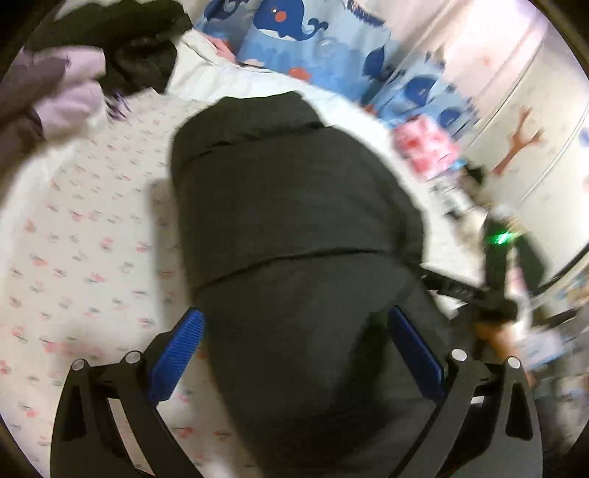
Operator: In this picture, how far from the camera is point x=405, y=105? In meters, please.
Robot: Approx. 0.83 metres
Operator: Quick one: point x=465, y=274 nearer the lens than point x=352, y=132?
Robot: Yes
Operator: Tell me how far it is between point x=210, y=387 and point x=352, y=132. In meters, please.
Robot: Approx. 0.80 metres
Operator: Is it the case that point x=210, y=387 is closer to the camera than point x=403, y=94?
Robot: Yes
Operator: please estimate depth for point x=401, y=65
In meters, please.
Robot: Approx. 0.72 metres
